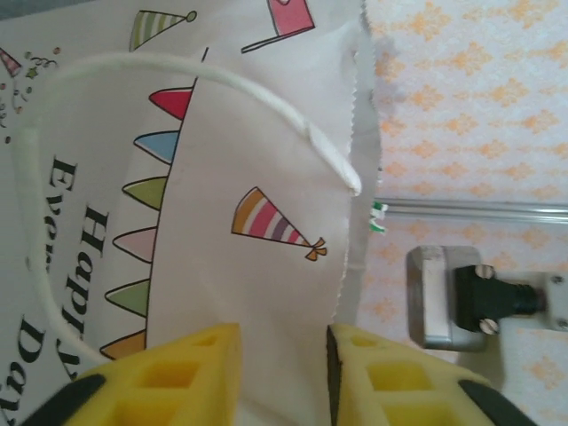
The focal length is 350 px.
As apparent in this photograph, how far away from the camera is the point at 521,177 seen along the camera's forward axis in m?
0.721

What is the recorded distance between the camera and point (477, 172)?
2.440 ft

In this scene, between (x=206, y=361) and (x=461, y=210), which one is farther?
(x=461, y=210)

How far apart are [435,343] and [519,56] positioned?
1.787 ft

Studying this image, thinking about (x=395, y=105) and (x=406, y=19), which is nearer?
(x=406, y=19)

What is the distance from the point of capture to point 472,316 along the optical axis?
0.418ft

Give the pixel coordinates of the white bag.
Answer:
(222,177)

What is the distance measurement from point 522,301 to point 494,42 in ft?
1.669

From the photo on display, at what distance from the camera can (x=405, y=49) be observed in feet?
1.762

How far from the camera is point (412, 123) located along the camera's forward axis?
2.190 feet

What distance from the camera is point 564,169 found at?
2.218ft

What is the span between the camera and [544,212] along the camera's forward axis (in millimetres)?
769

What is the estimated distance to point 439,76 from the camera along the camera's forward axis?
1.849 ft

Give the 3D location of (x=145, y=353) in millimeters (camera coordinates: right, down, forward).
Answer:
(-29, 30, 75)

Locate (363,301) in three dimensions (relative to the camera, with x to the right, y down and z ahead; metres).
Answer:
(0.201, 0.210, 0.836)

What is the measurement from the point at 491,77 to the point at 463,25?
0.108m

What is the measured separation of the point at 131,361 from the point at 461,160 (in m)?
0.780

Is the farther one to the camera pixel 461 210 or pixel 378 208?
pixel 461 210
